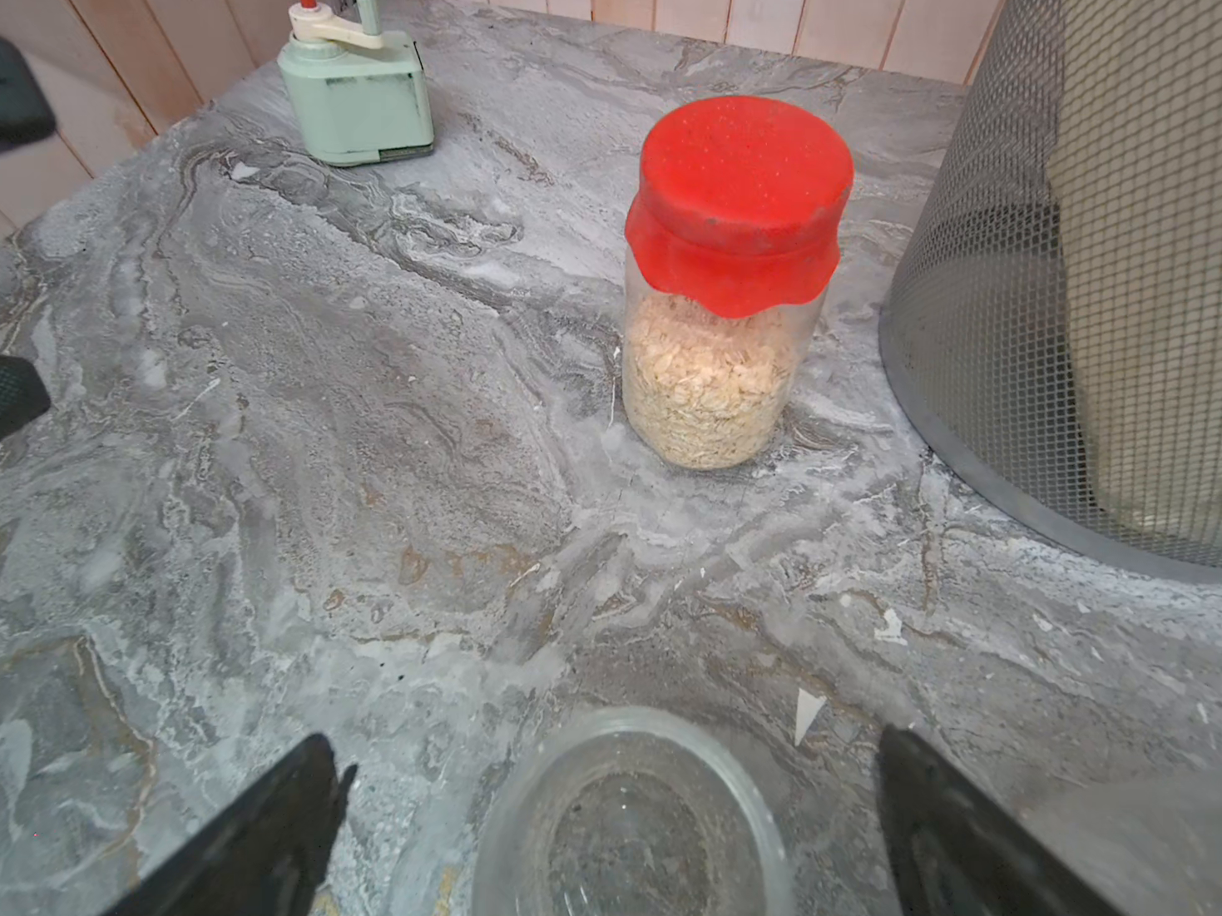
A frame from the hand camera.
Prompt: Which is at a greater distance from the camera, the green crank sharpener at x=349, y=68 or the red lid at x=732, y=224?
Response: I think the green crank sharpener.

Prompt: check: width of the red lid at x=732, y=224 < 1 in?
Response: No.

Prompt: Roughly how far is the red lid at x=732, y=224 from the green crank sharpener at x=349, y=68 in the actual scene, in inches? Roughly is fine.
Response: Roughly 13 in in a straight line.

